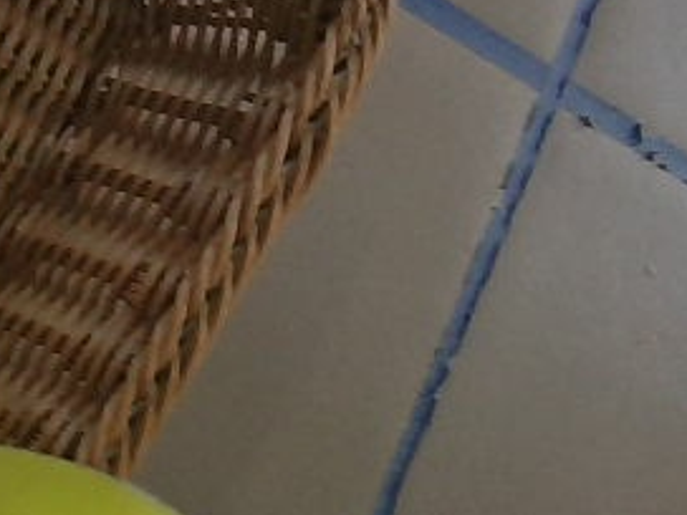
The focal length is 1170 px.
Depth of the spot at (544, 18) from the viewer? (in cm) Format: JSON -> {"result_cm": 40.9}
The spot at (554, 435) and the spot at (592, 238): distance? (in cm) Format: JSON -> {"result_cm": 7.5}
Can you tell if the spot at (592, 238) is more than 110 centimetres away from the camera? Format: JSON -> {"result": false}
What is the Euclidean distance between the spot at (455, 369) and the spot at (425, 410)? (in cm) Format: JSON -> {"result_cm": 1.8}
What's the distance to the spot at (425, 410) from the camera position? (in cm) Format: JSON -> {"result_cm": 41.4}
